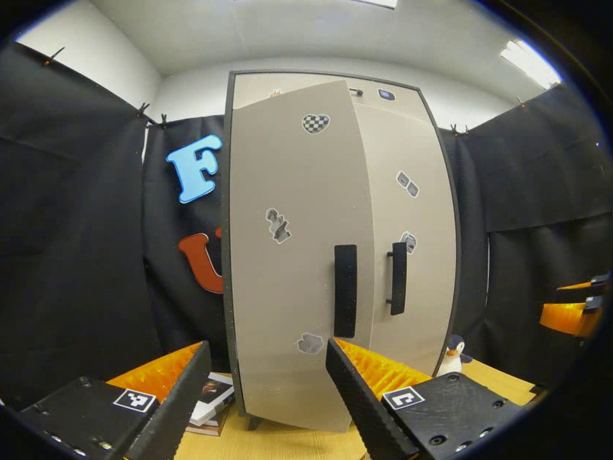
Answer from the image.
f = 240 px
does the surface at (180, 271) exceed 50 cm in distance from the camera
A. Yes
B. No
-> A.
How do the surface at (309, 312) and the surface at (431, 220) compare, which is closer to the camera?
A. the surface at (309, 312)
B. the surface at (431, 220)
-> A.
Distance from the surface at (334, 102) to the surface at (431, 220)?
A. 18.0 cm
B. 5.9 cm
C. 10.3 cm
D. 31.3 cm
-> D.
How far into the scene is the surface at (306, 246), counting from the camera?
A. 73.2 cm
B. 10.0 cm
C. 37.7 cm
D. 19.4 cm
-> C.
please estimate depth for the surface at (334, 102)
A. 35.2 cm
B. 76.4 cm
-> A.
How far is it from the surface at (180, 271) over to the surface at (306, 246)?
A. 40.8 cm
B. 84.0 cm
C. 19.8 cm
-> B.
Find the real distance, not the image one, between the surface at (230, 303) and the surface at (215, 183).
A. 75.9 cm
B. 37.1 cm
C. 155.2 cm
D. 317.3 cm
-> A.
